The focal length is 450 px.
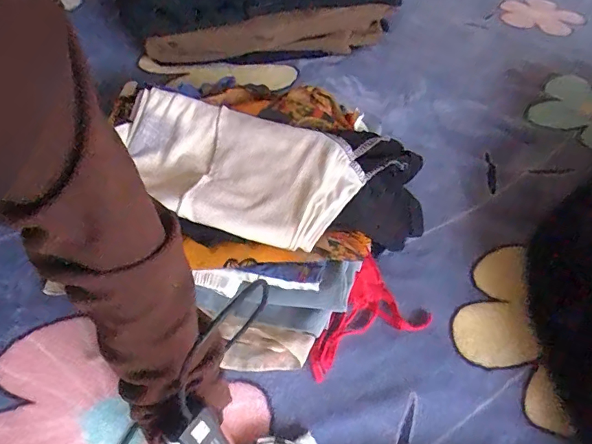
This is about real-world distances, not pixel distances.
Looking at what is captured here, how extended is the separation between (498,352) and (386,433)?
0.416 feet

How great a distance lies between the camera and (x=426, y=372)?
1.280ft

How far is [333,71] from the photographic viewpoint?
66.9 centimetres

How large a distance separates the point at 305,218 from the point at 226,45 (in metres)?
0.388

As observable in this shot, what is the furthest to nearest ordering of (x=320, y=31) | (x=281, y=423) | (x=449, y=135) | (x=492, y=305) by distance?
(x=320, y=31) → (x=449, y=135) → (x=492, y=305) → (x=281, y=423)

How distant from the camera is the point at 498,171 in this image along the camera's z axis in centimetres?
54.9

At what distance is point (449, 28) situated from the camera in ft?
2.877

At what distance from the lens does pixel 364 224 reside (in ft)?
1.434

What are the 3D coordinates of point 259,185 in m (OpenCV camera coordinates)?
(-0.035, -0.035, 0.421)

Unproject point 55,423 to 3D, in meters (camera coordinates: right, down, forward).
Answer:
(-0.198, 0.166, 0.369)

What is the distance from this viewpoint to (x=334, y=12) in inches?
27.26

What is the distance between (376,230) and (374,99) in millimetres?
277

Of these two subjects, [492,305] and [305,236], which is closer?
[305,236]

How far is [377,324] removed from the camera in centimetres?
41.7

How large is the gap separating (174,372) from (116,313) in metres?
0.057

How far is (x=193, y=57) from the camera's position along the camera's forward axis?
26.26 inches

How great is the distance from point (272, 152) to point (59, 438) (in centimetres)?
30.9

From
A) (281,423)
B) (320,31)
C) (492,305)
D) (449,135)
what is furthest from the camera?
(320,31)

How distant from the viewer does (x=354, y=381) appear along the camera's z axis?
0.395 metres

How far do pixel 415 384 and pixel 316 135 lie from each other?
25.0cm

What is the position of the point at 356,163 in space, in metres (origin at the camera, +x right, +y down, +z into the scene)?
(0.060, -0.058, 0.444)

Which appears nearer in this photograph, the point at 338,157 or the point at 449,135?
the point at 338,157
